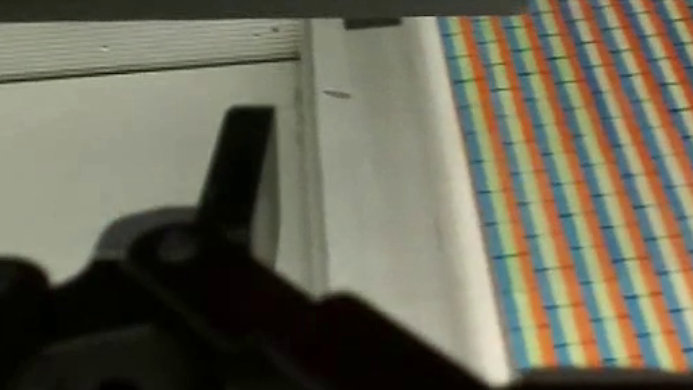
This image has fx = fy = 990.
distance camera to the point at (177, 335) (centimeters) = 10.8
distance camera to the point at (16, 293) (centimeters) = 11.0
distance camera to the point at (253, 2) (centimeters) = 35.9
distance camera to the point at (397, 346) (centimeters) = 9.6
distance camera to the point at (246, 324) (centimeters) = 10.2
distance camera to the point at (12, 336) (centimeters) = 10.3
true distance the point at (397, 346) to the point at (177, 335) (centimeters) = 2.6
